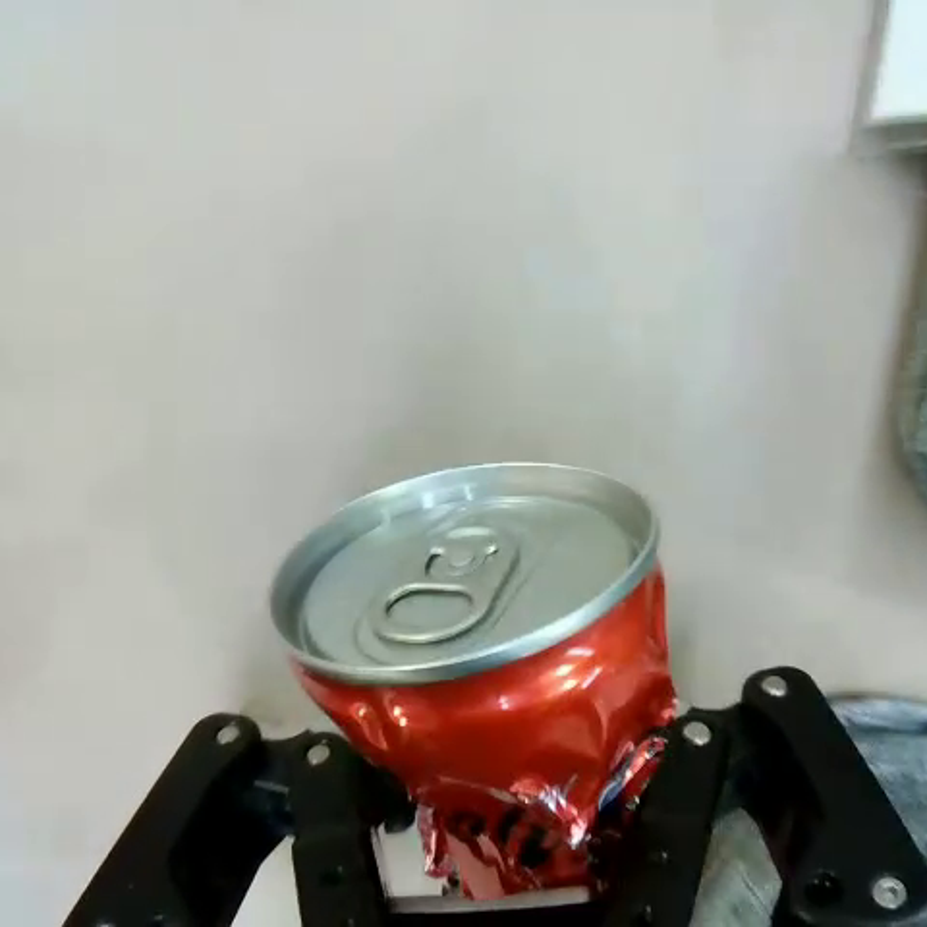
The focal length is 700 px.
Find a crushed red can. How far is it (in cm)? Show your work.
Location: (470, 617)
Opposite edges: (314, 698), (666, 663)
Size in pixels = √((666 - 314)² + (698 - 663)²) = 354 px
True size ≈ 5.9 cm
Distance from the camera = focal length × true size / size in pixels = 700 × 5.9 / 354 = 11.7 cm
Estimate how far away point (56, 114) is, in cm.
16.4
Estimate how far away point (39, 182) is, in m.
0.168
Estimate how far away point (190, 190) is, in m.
0.166
